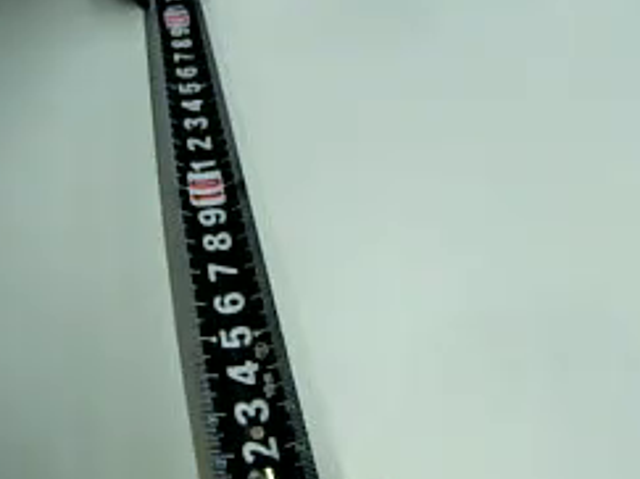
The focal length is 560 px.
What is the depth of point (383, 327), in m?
0.153
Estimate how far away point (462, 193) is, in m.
0.177
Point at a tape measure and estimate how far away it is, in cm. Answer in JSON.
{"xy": [248, 414], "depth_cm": 13.1}
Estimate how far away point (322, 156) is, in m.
0.188
